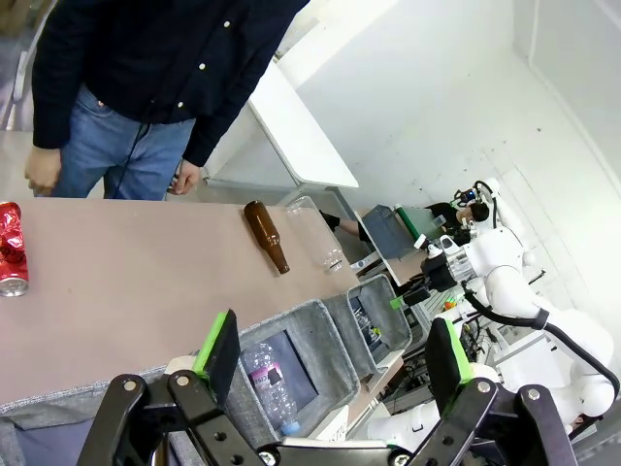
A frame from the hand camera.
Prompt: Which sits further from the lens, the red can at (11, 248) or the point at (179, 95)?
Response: point at (179, 95)

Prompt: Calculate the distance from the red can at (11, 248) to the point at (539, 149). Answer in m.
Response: 3.51

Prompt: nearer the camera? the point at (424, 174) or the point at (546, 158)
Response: point at (546, 158)

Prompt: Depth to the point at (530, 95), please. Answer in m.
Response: 2.68

